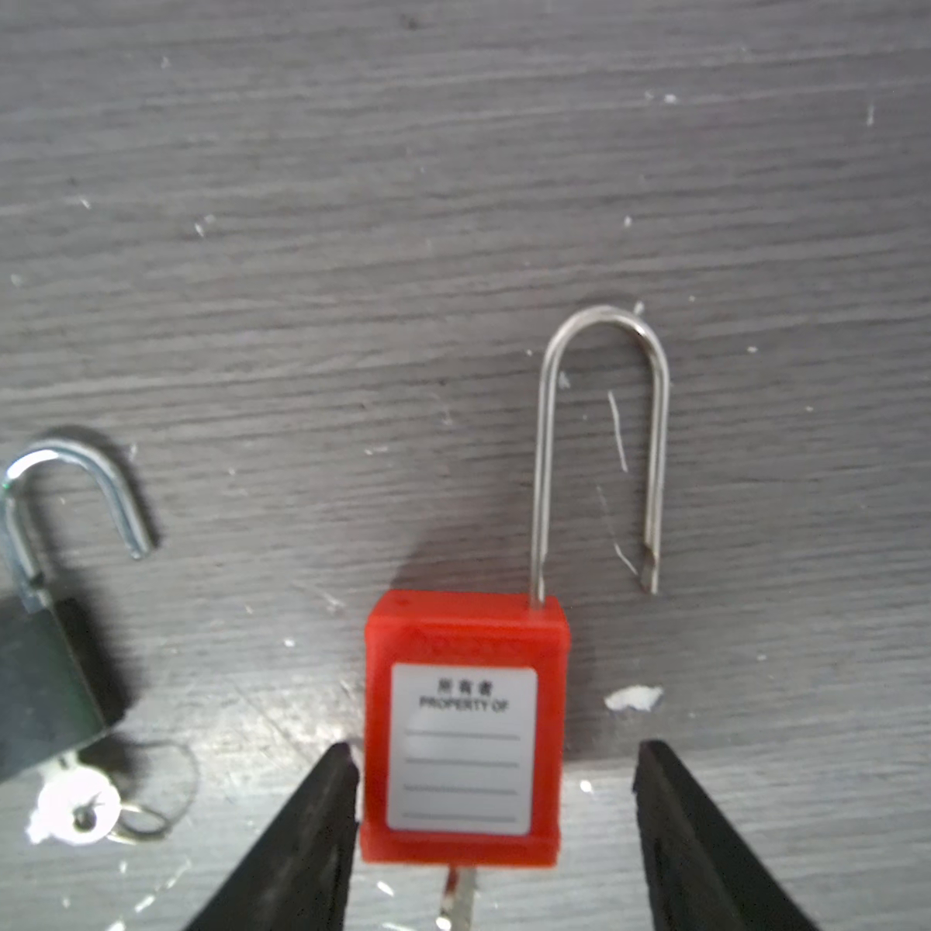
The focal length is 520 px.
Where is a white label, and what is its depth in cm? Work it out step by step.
Pixel: (463, 712)
Opposite edges: (459, 832), (465, 666)
Span in the image = √((465 - 459)² + (832 - 666)²) = 166 px
Actual span ≈ 2.9 cm
Depth = focal length · actual span / span in the image = 520 · 2.9 / 166 = 9.1 cm
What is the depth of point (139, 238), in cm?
11.0
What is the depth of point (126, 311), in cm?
11.1
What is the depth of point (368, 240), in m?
0.111
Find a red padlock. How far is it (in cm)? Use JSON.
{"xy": [468, 657], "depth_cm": 9.7}
